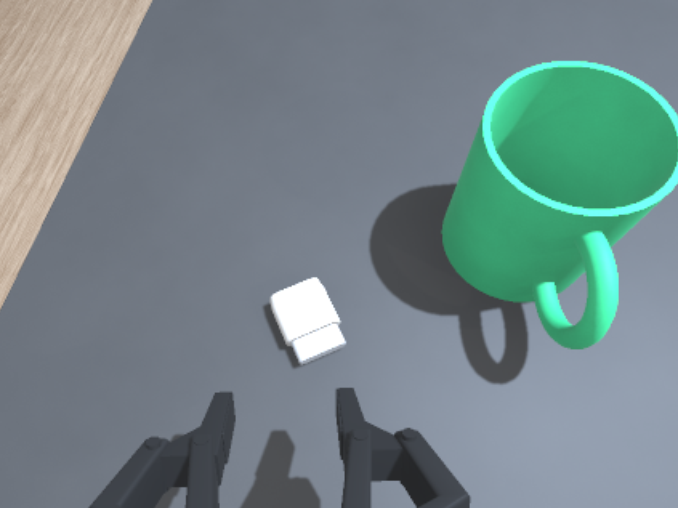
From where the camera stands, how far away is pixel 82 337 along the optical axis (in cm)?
25.1

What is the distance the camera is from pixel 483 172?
0.687 feet

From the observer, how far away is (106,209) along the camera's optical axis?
0.287m

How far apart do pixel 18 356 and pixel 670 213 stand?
352 millimetres

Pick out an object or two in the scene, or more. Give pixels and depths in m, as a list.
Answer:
- mug (573, 161): 0.264 m
- plug (308, 319): 0.243 m

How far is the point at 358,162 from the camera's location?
0.302 m

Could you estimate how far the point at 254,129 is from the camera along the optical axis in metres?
0.313

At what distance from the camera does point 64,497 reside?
216 millimetres

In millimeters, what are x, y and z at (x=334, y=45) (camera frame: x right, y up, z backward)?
(-5, 137, -345)

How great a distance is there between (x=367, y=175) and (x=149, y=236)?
0.129 metres

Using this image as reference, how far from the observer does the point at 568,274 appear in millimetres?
236

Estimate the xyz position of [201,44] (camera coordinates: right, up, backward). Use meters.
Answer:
(-0.095, 0.142, -0.346)

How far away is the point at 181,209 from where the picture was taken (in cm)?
28.7
